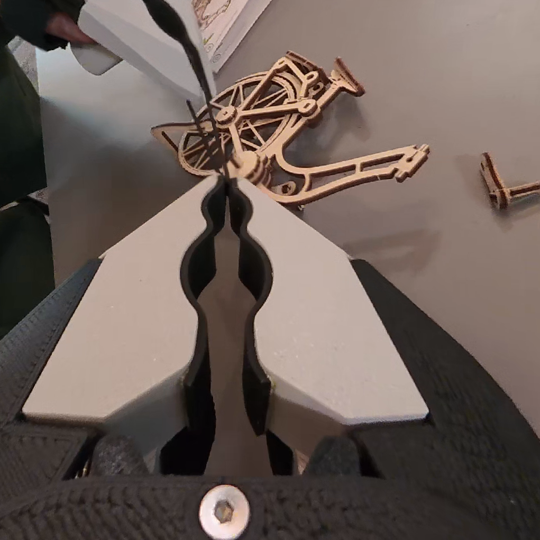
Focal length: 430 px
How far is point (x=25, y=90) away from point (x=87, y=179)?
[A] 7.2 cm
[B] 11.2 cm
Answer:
[B] 11.2 cm
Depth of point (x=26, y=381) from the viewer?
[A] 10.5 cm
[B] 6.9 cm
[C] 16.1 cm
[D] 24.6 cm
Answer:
[B] 6.9 cm
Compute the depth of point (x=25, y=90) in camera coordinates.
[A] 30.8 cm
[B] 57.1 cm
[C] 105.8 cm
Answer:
[A] 30.8 cm
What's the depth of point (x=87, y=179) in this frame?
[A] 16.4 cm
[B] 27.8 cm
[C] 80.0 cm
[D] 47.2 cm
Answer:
[B] 27.8 cm
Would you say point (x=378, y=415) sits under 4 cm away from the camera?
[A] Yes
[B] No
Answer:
[B] No
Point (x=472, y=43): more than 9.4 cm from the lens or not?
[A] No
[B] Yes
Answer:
[B] Yes
